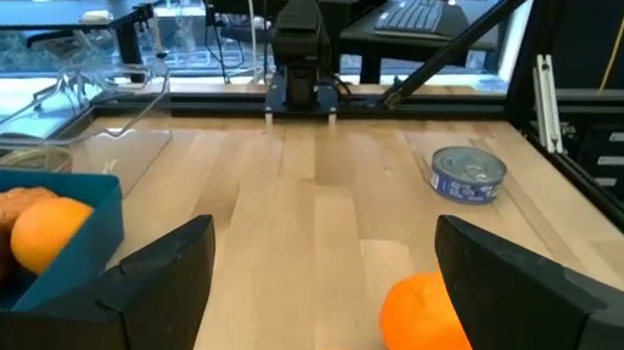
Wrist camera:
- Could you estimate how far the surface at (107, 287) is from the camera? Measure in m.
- 0.064 m
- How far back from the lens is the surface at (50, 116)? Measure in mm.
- 612 mm
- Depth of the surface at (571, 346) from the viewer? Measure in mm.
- 65 mm
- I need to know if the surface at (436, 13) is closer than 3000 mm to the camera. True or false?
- True
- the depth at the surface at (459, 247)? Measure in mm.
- 96 mm
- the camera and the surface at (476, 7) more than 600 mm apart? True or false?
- True
